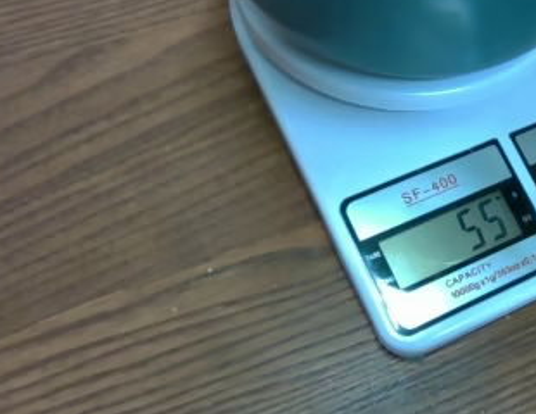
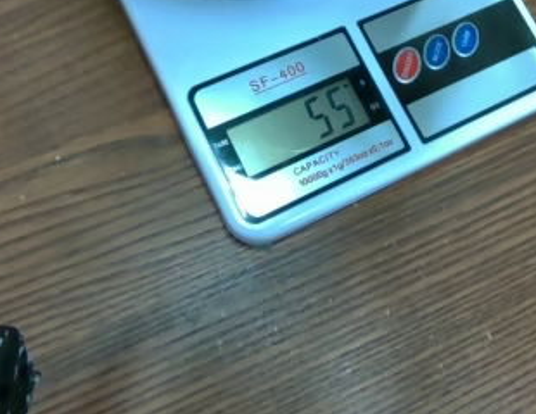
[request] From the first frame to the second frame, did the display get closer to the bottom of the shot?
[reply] no
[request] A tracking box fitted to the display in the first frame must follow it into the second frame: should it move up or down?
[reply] up
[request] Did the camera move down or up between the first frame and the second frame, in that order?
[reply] down
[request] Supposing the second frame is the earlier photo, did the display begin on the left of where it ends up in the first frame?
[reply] yes
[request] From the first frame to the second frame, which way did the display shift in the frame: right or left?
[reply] left
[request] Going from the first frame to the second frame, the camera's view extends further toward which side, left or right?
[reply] right
